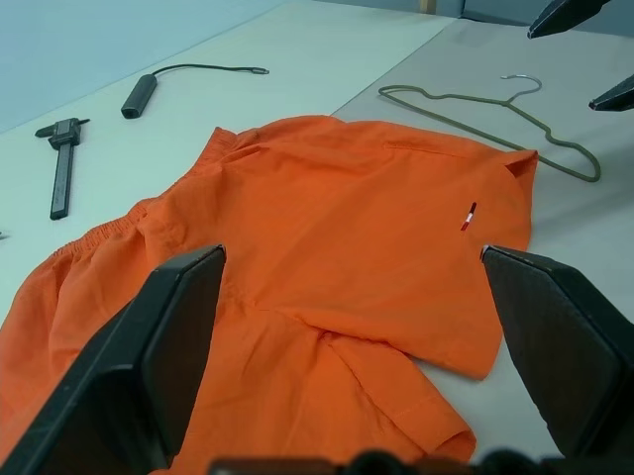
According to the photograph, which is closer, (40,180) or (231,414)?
(231,414)

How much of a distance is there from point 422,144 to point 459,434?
283 mm

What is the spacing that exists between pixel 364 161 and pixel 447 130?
125 mm

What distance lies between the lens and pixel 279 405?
22.3 centimetres

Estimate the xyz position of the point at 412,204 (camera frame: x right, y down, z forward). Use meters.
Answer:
(0.086, -0.029, 0.343)

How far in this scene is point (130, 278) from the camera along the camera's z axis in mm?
301

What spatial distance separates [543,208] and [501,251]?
0.286 meters

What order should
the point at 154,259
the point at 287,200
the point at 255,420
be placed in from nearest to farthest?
the point at 255,420
the point at 154,259
the point at 287,200

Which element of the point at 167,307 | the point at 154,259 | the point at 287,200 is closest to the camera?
the point at 167,307

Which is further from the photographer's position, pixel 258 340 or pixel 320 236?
pixel 320 236

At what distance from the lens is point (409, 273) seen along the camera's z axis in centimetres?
28.7

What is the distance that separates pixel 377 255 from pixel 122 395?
0.255 meters

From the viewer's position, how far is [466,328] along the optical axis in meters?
0.249

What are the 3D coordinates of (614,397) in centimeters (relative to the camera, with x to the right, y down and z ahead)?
(4.8, 2.6, 6.1)

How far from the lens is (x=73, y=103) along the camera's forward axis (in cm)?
58.3

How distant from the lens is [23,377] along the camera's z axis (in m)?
0.250

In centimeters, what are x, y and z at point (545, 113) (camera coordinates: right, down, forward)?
(26.8, -14.5, 44.8)

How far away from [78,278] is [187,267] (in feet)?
0.885

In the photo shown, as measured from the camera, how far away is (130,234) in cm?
32.1

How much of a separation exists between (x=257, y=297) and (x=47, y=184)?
12.50 inches

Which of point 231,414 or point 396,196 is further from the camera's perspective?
point 396,196

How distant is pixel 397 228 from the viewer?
32.4cm

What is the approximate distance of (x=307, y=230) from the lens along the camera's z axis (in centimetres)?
32.7
